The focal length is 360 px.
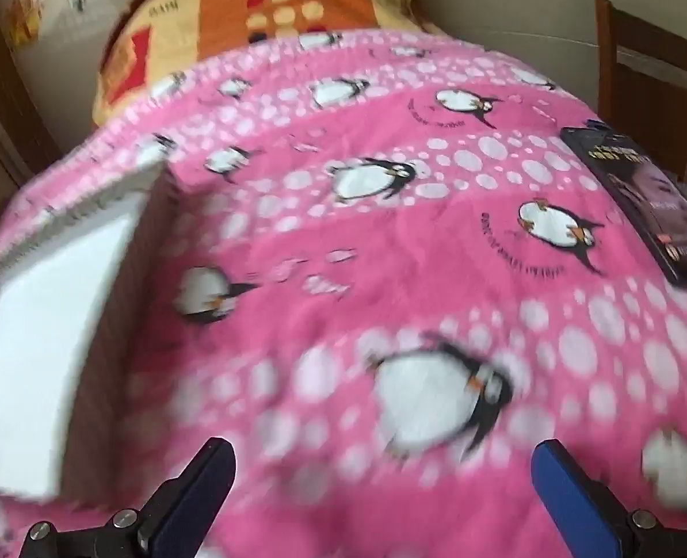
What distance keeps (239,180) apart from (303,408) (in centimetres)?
17.9

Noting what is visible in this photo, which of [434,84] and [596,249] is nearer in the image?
[596,249]

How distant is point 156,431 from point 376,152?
8.20 inches

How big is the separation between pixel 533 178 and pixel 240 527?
0.24 meters

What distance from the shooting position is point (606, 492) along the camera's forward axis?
0.06 meters

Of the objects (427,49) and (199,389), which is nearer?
(199,389)

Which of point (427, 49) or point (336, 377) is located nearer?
point (336, 377)

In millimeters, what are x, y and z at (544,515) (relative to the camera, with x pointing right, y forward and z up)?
(67, 84, -77)

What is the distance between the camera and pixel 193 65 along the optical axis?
380 millimetres

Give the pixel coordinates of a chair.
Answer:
[656, 72]

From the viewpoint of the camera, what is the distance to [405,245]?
17.3cm

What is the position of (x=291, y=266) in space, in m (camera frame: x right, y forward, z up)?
(-0.026, 0.178, 0.007)

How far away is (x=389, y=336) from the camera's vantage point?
5.59 inches

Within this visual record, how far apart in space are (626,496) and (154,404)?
0.20 meters

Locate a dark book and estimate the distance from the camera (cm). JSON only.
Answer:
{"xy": [656, 205], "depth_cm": 16.5}

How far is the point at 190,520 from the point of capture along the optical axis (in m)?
0.07

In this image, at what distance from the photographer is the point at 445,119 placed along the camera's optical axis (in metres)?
0.24

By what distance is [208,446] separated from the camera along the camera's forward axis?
9.4 cm

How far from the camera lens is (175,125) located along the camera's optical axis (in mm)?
328
